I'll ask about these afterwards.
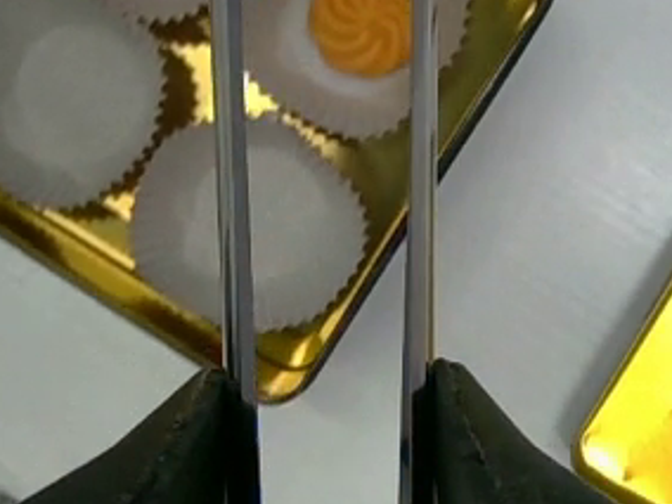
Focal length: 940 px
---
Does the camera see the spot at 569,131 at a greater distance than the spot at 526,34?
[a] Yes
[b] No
a
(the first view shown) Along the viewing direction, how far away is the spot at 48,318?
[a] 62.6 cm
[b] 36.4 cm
b
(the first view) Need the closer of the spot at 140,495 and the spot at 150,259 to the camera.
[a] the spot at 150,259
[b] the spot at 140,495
b
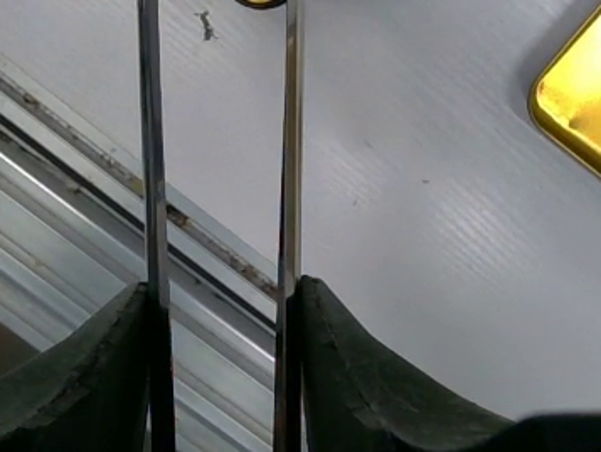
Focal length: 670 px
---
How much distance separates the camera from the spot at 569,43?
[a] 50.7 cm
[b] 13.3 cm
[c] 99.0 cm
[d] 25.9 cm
d
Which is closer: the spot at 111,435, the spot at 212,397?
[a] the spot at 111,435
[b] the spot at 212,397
a
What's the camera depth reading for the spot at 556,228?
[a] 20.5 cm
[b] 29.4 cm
b
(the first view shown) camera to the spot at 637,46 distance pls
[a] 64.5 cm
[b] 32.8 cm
b
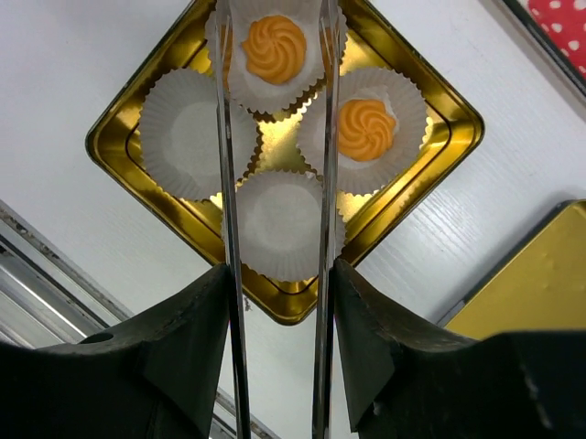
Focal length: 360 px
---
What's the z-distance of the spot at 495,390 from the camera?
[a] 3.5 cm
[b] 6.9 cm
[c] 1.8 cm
a
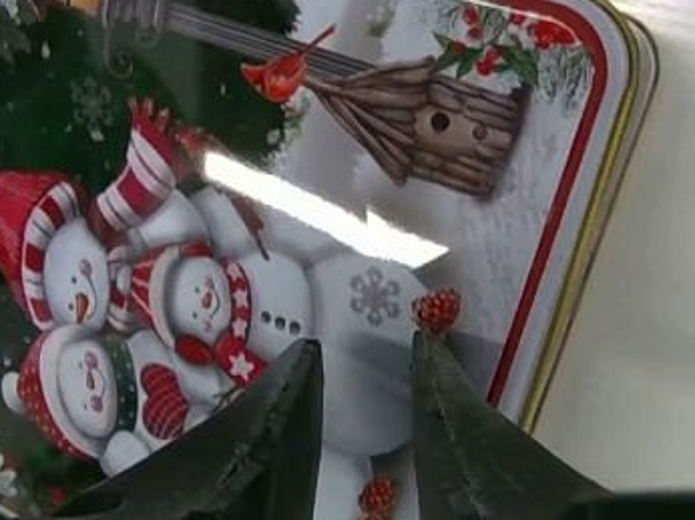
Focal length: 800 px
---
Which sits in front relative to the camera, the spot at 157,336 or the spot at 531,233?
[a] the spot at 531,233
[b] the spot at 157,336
a
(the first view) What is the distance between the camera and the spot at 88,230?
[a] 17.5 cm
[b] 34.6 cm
b
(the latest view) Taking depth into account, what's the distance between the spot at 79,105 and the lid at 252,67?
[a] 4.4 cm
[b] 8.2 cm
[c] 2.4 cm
a
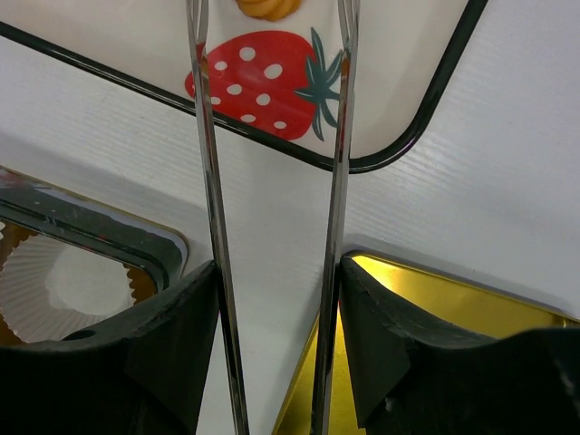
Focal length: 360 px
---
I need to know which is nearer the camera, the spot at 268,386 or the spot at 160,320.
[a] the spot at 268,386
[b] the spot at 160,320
b
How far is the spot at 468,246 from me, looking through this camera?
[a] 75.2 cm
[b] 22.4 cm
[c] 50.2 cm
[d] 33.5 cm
b
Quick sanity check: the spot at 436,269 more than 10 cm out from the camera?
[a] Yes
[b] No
a
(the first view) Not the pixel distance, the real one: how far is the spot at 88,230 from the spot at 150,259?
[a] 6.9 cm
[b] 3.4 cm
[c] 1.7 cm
b
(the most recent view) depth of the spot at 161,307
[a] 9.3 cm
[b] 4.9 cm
a
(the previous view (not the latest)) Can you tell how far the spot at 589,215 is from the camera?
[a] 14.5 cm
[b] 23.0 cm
a
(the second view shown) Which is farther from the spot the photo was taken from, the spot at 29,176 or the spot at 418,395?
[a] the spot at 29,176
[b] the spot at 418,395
a
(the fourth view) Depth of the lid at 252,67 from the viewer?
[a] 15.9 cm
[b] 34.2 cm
a
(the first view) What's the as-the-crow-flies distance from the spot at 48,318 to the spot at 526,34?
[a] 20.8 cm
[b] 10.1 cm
a
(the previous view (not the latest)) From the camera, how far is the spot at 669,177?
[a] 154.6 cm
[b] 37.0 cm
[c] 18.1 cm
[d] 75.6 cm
c
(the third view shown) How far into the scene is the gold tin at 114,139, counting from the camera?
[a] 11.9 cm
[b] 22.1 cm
b
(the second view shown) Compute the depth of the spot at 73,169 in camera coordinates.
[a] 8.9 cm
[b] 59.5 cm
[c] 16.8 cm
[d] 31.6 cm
d
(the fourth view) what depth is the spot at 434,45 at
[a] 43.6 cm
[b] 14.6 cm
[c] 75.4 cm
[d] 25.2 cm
b
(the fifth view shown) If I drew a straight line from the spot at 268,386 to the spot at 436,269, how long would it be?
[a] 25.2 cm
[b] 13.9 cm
b
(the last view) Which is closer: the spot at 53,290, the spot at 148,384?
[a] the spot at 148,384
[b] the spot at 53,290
a
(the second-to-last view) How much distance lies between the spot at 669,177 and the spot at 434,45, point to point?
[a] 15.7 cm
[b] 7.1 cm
b
